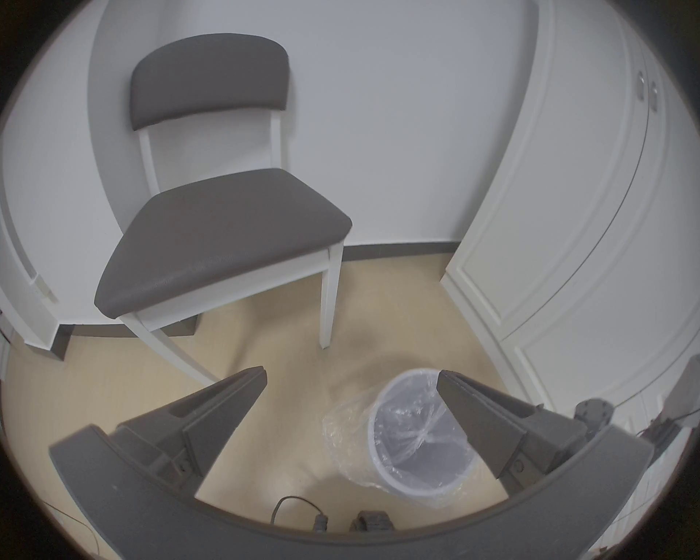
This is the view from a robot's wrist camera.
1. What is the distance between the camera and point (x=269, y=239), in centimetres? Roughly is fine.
22
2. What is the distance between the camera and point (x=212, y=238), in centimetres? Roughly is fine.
21
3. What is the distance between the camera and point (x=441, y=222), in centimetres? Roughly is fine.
89
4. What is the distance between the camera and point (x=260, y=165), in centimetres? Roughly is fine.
48
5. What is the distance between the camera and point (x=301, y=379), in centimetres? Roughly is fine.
50
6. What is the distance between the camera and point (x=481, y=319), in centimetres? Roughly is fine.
66
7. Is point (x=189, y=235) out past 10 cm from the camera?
yes
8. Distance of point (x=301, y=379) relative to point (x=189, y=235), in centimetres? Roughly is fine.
47
